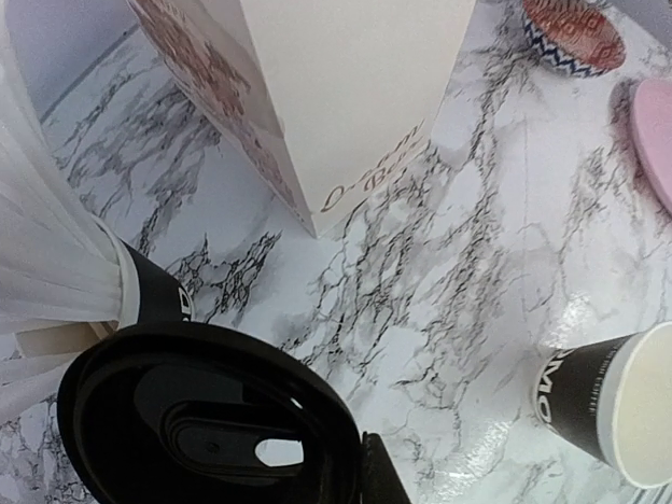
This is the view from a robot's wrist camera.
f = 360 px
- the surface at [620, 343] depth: 15 cm
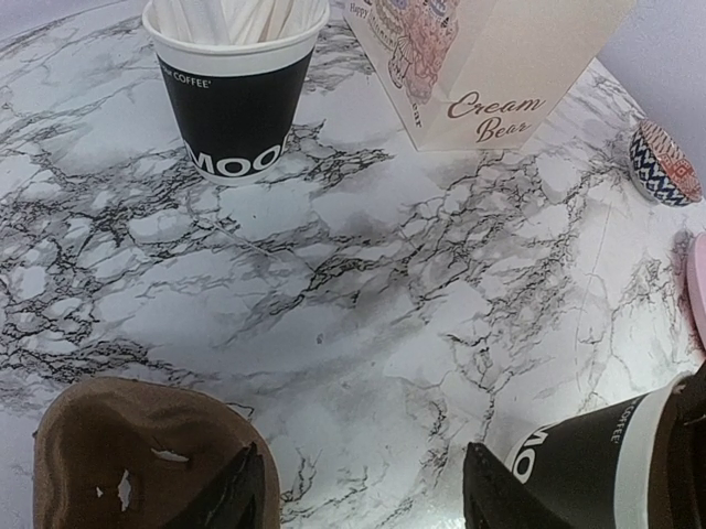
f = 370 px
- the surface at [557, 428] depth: 16 cm
